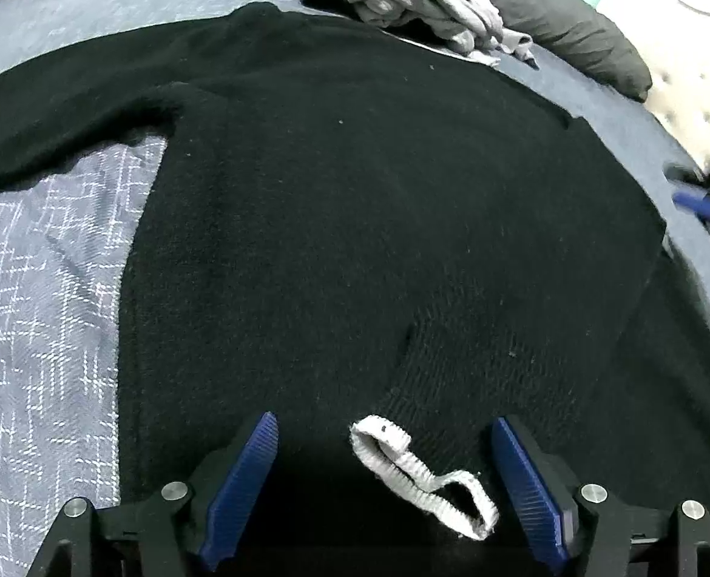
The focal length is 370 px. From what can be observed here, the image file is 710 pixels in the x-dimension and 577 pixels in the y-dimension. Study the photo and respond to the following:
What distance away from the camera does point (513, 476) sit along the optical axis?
85 mm

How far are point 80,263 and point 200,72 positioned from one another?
0.12 metres

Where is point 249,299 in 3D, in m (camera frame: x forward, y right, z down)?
(0.125, -0.036, 0.003)

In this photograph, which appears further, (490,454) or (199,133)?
(199,133)

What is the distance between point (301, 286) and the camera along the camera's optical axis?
5.23 inches

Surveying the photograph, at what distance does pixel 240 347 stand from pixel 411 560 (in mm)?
88

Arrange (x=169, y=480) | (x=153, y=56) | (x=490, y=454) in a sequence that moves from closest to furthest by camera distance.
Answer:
1. (x=169, y=480)
2. (x=490, y=454)
3. (x=153, y=56)

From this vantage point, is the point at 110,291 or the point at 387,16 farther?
the point at 387,16

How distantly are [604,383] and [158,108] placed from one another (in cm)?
25.4

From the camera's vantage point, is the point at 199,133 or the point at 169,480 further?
the point at 199,133

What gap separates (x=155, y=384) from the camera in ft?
0.33

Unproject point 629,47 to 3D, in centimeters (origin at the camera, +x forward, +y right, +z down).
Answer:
(70.5, 78.0, -74.2)

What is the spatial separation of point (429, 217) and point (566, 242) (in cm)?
9.1

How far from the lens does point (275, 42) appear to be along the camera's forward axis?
0.22 meters

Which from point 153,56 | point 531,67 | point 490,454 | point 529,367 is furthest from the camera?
point 531,67

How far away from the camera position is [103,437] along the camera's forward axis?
89 millimetres

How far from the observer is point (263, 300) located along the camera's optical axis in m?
0.13

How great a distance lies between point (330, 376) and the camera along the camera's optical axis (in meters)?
0.12

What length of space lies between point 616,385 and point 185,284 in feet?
0.66

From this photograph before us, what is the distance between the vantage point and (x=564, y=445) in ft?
0.41

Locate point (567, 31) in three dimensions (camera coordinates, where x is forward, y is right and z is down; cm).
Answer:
(67.2, 51.6, -67.1)

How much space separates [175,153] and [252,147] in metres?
0.04

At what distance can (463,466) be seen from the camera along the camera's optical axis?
106 mm
